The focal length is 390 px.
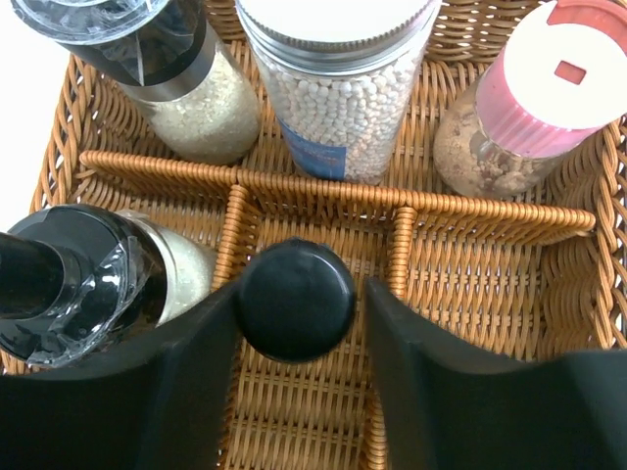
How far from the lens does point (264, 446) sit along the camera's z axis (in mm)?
217

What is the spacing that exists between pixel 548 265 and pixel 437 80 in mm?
131

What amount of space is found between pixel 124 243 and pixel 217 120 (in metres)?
0.10

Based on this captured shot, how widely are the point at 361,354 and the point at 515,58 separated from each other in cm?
16.3

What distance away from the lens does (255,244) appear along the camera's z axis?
23.0 cm

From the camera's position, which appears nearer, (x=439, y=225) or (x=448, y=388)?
(x=448, y=388)

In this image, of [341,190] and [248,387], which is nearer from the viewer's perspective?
[341,190]

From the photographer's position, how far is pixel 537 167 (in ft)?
0.55

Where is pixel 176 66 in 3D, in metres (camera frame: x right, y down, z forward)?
(-0.055, -0.068, 0.151)

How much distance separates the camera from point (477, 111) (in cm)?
15.9

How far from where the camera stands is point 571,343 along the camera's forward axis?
0.18m

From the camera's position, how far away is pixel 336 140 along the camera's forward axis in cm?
14.7

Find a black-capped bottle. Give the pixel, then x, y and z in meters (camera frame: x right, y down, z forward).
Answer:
(294, 298), at (-0.007, 0.020, 0.126)

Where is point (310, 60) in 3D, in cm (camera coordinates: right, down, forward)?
(-0.1, -4.6, 10.0)

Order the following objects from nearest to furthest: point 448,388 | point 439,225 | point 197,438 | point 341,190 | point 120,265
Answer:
point 448,388 < point 197,438 < point 120,265 < point 341,190 < point 439,225

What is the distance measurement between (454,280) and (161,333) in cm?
17.7

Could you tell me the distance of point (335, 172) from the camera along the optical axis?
0.18m

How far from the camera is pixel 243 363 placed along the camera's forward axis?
22.5 centimetres
